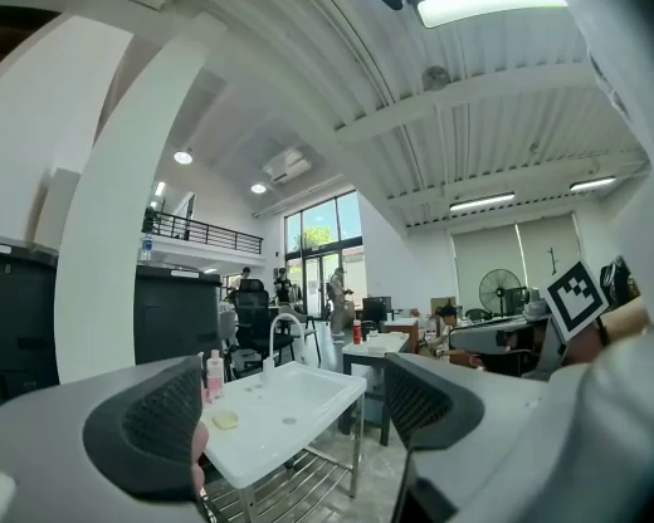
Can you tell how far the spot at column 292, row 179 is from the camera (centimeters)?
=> 661.7
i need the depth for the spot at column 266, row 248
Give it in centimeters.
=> 753.2
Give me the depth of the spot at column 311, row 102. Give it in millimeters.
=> 1403
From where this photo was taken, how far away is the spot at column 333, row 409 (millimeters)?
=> 601
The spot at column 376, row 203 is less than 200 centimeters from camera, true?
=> no
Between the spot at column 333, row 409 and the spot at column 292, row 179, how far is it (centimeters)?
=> 712.9
